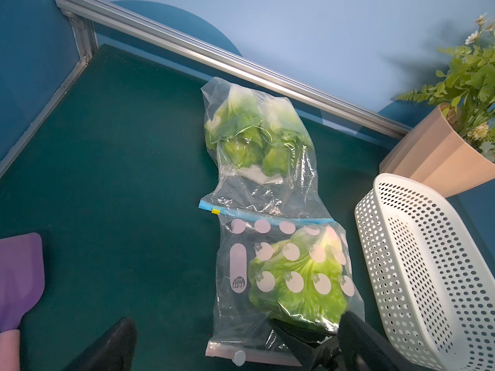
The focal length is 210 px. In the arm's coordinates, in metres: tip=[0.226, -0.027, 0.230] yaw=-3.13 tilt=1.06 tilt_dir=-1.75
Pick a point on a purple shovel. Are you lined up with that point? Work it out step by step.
Purple shovel: at (3, 279)
Spot straight below the gripper: (180, 333)
Gap right in the image ≈ -0.205 m
Gap up in the image ≈ 0.048 m
Image right, in the arm's axes = (cos(yaw), sin(yaw)) = (cos(-3.13), sin(-3.13)) = (-1.000, -0.012)
Image up, in the arm's axes = (-sin(yaw), cos(yaw)) = (0.012, -1.000)
Move = gap right × image right + gap up × image up = -0.205 × (-1.000, -0.012) + 0.048 × (0.012, -1.000) = (0.206, -0.046) m
New position = tip + move = (0.226, -0.027) + (0.206, -0.046) = (0.432, -0.073) m
Distance to move = √(0.206² + (-0.046)²) = 0.211 m
Lined up (within 0.02 m)? 0.211 ≥ 0.02, so no
